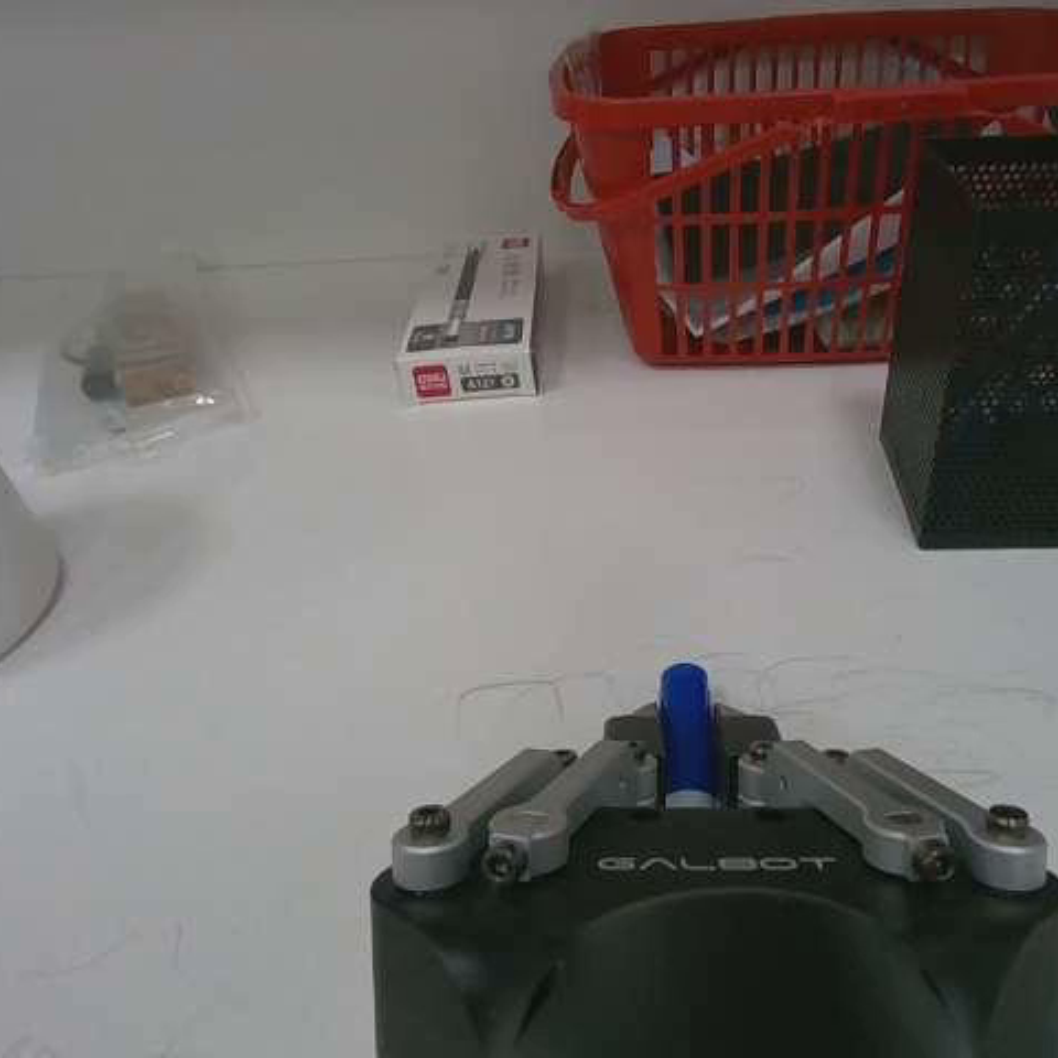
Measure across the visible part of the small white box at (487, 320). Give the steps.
True size ≈ 5.9 cm
Edges: (408, 320), (534, 320)
Size in the image = 534 − 408 = 126 px
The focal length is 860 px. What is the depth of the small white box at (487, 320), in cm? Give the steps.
Distance from the camera = focal length × true size ÷ size in the image = 860 × 5.9 ÷ 126 = 40.3 cm
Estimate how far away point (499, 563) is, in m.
0.287
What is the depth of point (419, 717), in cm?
23.6
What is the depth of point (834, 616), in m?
0.258
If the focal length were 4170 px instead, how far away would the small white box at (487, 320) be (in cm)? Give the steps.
Distance from the camera = focal length × true size ÷ size in the image = 4170 × 5.9 ÷ 126 = 195.3 cm
